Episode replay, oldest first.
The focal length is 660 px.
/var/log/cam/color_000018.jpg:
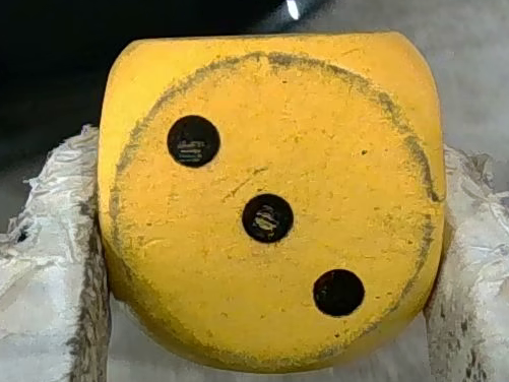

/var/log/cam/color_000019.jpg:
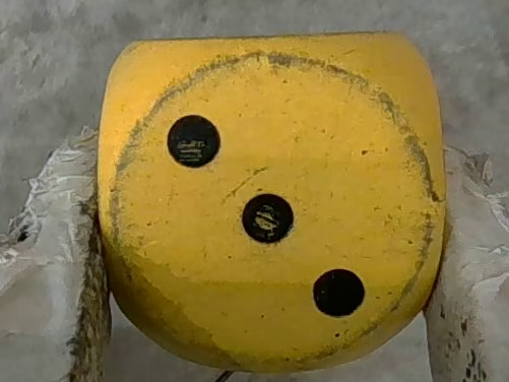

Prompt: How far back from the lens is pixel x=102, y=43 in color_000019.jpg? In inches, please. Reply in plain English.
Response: Measured from the camera, pixel x=102, y=43 in color_000019.jpg is 20.2 inches away.

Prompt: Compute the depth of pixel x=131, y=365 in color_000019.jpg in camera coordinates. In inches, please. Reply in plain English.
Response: The distance between the camera and pixel x=131, y=365 in color_000019.jpg comes out to 21.4 inches.

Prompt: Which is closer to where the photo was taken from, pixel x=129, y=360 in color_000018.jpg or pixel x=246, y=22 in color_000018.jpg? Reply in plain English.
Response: In the depth comparison of pixel x=129, y=360 in color_000018.jpg and pixel x=246, y=22 in color_000018.jpg, the closer one is pixel x=246, y=22 in color_000018.jpg.

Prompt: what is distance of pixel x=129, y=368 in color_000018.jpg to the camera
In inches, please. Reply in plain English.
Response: By my estimate, pixel x=129, y=368 in color_000018.jpg is 26.0 inches from the camera.

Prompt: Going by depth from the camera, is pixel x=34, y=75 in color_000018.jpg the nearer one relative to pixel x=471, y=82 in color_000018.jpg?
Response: yes

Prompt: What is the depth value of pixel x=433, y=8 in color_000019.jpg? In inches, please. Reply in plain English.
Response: The distance between the camera and pixel x=433, y=8 in color_000019.jpg comes out to 20.2 inches.

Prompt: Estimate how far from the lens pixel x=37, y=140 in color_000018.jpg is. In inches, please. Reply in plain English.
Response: Measured from the camera, pixel x=37, y=140 in color_000018.jpg is 11.6 inches away.

